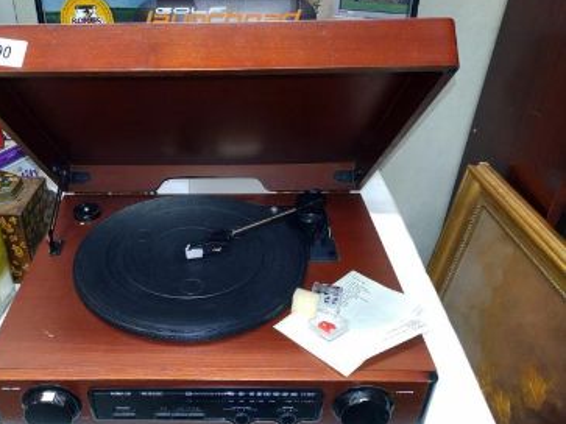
true distance the hinged dust cover lid located at <208, 98> to pixel <226, 253> = 0.17 m.
the hinged dust cover lid located at <208, 98> z-depth = 0.81 m.
depth to pixel <133, 318> = 0.78 m.
3D dist the white paper slip located at <364, 325> to the black rubber turntable mat located at <180, 286> = 0.19 m.
the black rubber turntable mat located at <180, 286> range from camera = 0.82 m.
the white paper slip located at <364, 325> depth estimate = 0.77 m.
lens-to-pixel <226, 253> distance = 0.86 m.
